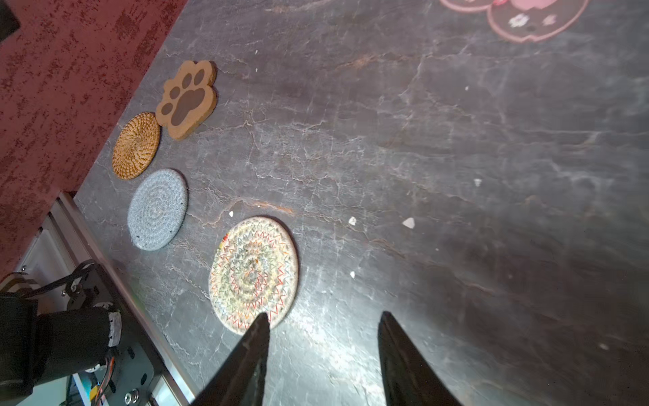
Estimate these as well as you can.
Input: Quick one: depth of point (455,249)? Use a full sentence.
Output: The image puts point (455,249) at a depth of 6.8 inches.
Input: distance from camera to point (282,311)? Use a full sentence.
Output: The estimated depth of point (282,311) from the camera is 8.2 inches.
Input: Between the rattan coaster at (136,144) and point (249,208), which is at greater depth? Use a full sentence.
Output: As for the rattan coaster at (136,144) and point (249,208), the farther away is the rattan coaster at (136,144).
